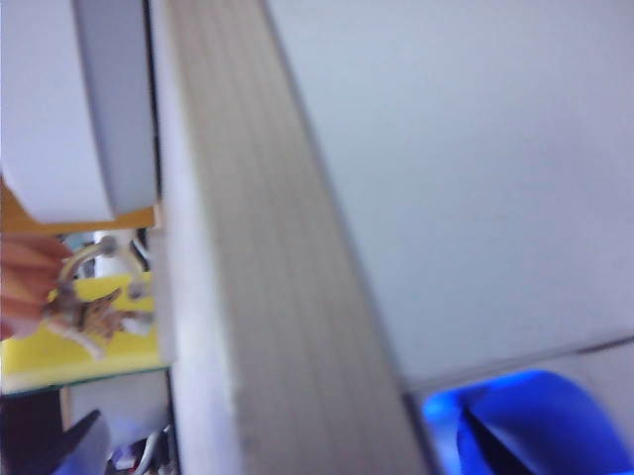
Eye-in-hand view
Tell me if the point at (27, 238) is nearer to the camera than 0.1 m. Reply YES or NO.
NO

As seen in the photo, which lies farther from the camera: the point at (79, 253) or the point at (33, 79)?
The point at (79, 253)

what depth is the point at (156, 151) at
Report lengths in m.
~0.168 m

